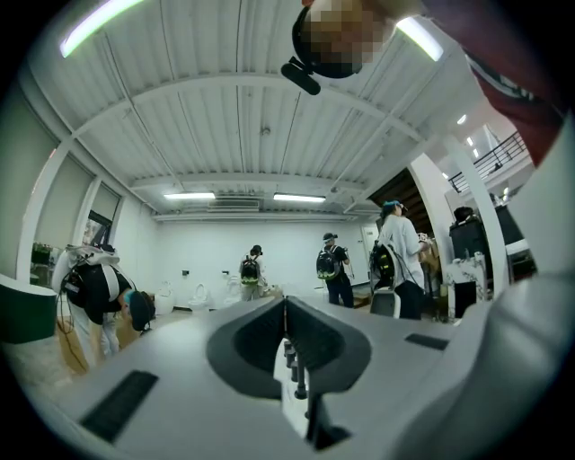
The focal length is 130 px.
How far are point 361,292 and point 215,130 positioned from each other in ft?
16.223

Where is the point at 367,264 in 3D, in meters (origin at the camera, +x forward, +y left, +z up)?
(4.135, -2.763, -1.245)

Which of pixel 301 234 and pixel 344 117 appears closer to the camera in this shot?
pixel 344 117

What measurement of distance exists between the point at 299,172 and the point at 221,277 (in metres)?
3.174

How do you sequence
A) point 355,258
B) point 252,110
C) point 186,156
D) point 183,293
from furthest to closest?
point 355,258 > point 183,293 > point 186,156 > point 252,110

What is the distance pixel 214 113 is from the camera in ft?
4.244

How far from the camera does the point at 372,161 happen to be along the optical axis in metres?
2.221

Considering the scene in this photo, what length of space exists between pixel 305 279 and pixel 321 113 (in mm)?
3682

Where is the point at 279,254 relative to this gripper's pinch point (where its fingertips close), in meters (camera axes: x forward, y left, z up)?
(3.592, 0.182, -0.683)

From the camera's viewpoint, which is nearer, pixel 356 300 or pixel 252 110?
pixel 252 110

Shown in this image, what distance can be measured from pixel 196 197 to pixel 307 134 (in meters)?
2.394

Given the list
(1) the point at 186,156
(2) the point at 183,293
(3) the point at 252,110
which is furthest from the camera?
(2) the point at 183,293

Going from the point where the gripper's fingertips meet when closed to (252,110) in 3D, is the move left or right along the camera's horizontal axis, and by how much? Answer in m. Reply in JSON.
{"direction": "left", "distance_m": 0.423}

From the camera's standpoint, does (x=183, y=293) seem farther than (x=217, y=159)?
Yes

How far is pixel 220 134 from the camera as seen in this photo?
1608 millimetres

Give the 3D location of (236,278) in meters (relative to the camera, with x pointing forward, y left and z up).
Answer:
(3.215, 1.258, -1.272)

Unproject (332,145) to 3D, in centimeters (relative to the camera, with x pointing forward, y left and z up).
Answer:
(195.1, -76.6, 135.2)

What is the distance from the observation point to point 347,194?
3.289 metres

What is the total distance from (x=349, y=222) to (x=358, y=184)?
1.852m

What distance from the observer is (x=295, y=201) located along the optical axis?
365.9 centimetres

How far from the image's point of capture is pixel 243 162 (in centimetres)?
218.5

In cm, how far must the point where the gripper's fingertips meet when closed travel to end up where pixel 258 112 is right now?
201.0

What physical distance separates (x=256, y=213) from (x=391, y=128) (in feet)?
11.012

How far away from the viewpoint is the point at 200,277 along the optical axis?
3.123m

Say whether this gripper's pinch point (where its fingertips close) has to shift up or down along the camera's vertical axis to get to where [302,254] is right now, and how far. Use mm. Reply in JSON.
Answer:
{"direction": "down", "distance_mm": 709}

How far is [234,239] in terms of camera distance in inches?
140.84

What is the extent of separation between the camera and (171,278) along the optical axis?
9.539 feet
